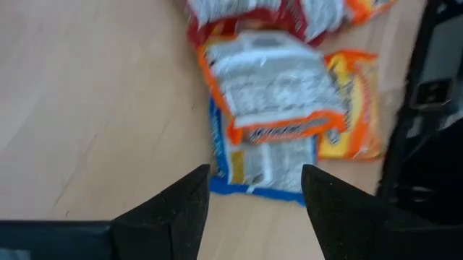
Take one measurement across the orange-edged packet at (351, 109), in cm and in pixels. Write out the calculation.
Actual size ≈ 13.0 cm
Edge pixels: (351, 50), (351, 159)
Apparent size = 159 - 50 = 109 px
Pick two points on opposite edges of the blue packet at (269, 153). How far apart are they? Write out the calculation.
Actual size ≈ 10.2 cm
Edge pixels: (213, 146), (315, 160)
Apparent size = √((315 - 213)² + (160 - 146)²) = 103 px
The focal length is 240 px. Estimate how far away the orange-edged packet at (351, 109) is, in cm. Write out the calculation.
Distance from the camera = focal length × actual size / apparent size = 240 × 13.0 / 109 = 28.6 cm
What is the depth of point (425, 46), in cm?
38.0
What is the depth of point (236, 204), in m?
0.237
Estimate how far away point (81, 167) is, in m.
0.188
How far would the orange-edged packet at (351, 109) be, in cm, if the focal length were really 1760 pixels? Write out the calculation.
Distance from the camera = focal length × actual size / apparent size = 1760 × 13.0 / 109 = 209.9 cm
